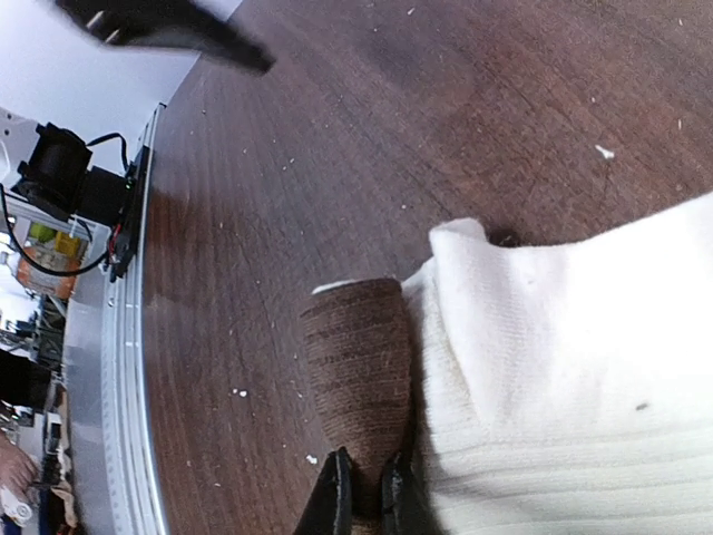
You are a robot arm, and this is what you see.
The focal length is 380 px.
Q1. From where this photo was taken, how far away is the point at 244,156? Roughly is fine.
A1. That's 0.22 m.

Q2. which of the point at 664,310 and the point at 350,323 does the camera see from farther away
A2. The point at 350,323 is farther.

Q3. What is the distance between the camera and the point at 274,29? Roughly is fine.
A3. Approximately 0.27 m.

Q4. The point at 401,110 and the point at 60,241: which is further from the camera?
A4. The point at 60,241, I'd say.

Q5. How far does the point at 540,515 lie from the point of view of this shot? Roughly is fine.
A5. Roughly 0.07 m from the viewpoint.

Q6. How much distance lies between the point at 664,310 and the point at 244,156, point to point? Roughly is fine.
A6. Roughly 0.22 m.

